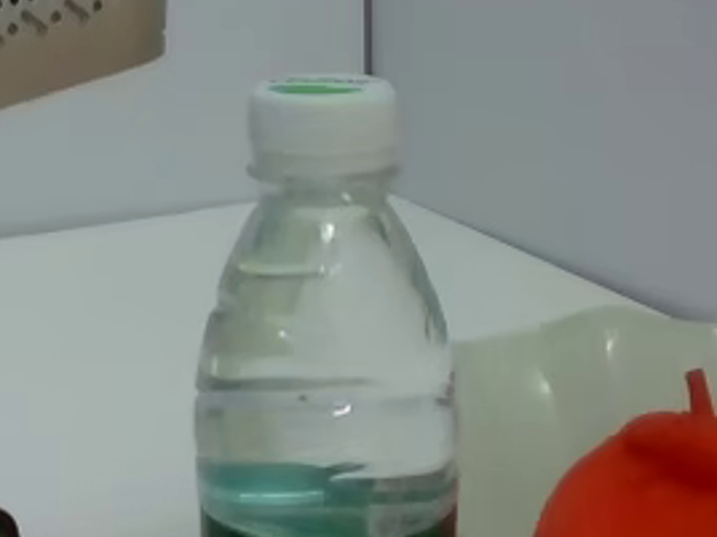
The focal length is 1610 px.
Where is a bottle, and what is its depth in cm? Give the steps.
Position in the image: (325, 367)
Opposite edges: (200, 473), (454, 463)
Apparent size = sqrt((454 - 200)^2 + (473 - 463)^2) = 254 px
Real size: about 5.6 cm
Depth = focal length * real size / apparent size = 1610 * 5.6 / 254 = 35.5 cm
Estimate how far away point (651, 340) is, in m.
0.548
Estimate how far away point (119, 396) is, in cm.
65.8
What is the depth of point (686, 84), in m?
0.696
